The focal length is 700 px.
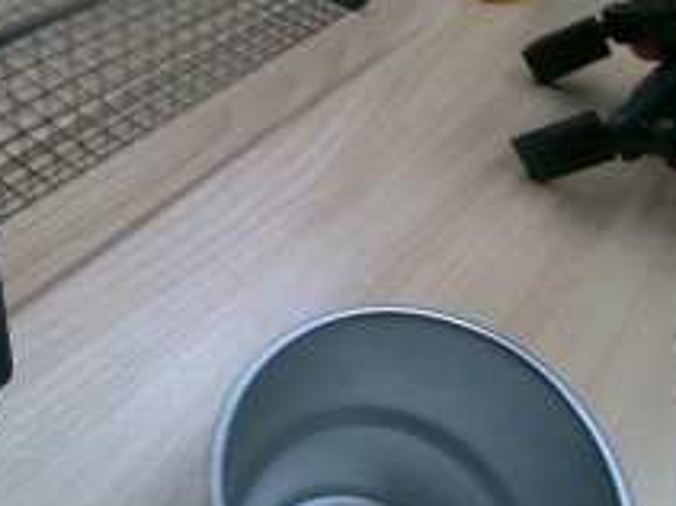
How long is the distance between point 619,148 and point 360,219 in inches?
4.43

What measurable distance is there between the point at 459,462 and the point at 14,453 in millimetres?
130

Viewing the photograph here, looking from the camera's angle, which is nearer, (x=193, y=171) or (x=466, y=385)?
(x=466, y=385)

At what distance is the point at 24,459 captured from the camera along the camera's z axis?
20.5 cm

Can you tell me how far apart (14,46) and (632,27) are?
0.31 m

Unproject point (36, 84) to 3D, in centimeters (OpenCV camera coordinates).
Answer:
(-14.5, -8.1, 31.9)

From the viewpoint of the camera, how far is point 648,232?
0.32 m

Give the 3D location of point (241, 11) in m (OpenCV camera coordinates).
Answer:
(-0.056, -0.141, 0.394)

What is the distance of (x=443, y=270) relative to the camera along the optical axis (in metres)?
0.28

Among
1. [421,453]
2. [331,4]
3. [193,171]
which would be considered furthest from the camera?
[331,4]

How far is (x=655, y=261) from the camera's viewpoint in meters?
0.31

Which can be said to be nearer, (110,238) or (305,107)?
(110,238)

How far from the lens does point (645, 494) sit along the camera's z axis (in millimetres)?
234

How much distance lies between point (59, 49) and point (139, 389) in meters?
0.20

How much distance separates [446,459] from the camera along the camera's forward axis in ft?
0.62

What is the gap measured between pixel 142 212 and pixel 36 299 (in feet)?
0.19

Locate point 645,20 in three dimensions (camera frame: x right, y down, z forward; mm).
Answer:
(148, -113, 342)

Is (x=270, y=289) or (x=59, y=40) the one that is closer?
(x=270, y=289)

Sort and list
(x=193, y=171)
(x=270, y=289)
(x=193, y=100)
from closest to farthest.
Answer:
(x=270, y=289)
(x=193, y=171)
(x=193, y=100)

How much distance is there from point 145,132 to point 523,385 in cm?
21.4

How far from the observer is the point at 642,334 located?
0.916 ft

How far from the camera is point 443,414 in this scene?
18.1 centimetres

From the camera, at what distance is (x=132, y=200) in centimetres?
28.2
